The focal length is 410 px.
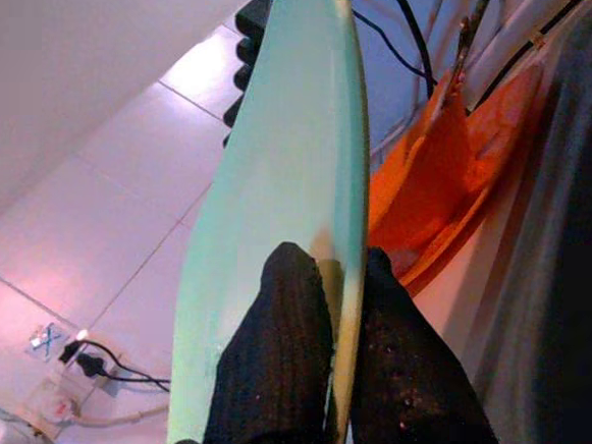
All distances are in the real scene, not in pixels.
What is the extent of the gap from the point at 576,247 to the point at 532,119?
0.424 ft

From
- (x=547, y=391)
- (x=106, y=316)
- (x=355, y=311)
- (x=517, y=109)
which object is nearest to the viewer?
(x=355, y=311)

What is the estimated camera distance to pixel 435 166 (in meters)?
0.29

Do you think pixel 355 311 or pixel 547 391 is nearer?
pixel 355 311

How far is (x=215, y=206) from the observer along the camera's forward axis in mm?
224

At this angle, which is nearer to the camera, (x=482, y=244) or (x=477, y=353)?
(x=477, y=353)

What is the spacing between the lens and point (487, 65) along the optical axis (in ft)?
1.39

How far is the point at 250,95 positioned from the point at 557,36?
300mm

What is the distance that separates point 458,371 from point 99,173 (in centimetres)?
96.8

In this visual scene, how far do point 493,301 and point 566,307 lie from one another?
3.2cm

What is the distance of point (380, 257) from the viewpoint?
80mm

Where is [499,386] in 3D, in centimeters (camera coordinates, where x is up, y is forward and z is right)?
(-6.5, 15.7, 8.0)

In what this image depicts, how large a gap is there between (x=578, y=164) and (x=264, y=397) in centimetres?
23.0

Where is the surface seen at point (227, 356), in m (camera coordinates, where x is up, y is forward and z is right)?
(-0.022, 0.065, -0.011)

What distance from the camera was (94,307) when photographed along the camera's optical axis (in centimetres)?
79.5

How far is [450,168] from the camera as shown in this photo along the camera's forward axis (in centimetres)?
30.0

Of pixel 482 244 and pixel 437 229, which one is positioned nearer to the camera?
pixel 482 244

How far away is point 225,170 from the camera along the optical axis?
213 mm

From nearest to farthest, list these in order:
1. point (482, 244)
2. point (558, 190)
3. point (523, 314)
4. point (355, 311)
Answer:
1. point (355, 311)
2. point (523, 314)
3. point (558, 190)
4. point (482, 244)

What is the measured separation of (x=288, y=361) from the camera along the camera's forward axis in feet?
0.20

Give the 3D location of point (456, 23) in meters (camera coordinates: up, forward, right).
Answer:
(0.205, 0.416, 0.166)

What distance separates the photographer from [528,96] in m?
0.28

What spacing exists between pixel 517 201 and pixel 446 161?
0.07m
